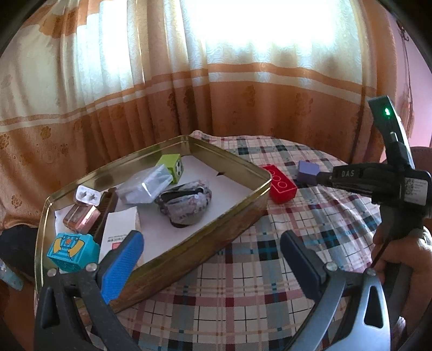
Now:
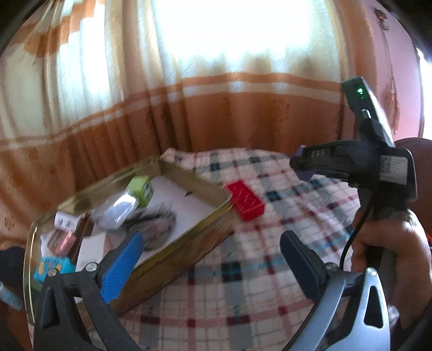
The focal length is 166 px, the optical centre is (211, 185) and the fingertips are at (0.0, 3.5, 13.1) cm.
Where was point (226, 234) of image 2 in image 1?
[261, 213]
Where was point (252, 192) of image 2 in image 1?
[285, 176]
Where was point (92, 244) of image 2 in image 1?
[121, 219]
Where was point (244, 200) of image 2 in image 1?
[278, 182]
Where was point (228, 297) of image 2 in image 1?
[265, 275]
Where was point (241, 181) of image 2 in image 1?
[273, 166]
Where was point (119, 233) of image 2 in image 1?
[149, 210]
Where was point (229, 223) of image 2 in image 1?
[265, 204]
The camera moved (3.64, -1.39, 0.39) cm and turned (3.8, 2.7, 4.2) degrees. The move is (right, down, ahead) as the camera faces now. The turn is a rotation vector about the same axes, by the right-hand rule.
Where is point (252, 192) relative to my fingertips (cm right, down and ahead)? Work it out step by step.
Same point in image 1: (285, 176)
Lens distortion: too large to triangulate
Depth ≈ 21.8 cm
Right of the camera ≈ 5.5 cm
Down from the camera ≈ 1.1 cm
From the fingertips = (right, down, depth) - fingertips = (5.5, 1.1, 21.8) - (0.0, 3.5, 13.1) = (5.5, -2.4, 8.7) cm
Would the fingertips close on that exact spot? no
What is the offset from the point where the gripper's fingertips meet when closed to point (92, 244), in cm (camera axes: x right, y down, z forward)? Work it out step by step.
Same point in image 1: (121, 219)
Lens distortion: too large to triangulate
Depth ≈ 14.9 cm
Right of the camera ≈ -14.0 cm
Down from the camera ≈ 7.0 cm
From the fingertips = (right, down, depth) - fingertips = (-14.0, 7.0, 14.9) - (0.0, 3.5, 13.1) = (-14.0, 3.5, 1.8) cm
Would the fingertips close on that exact spot? no
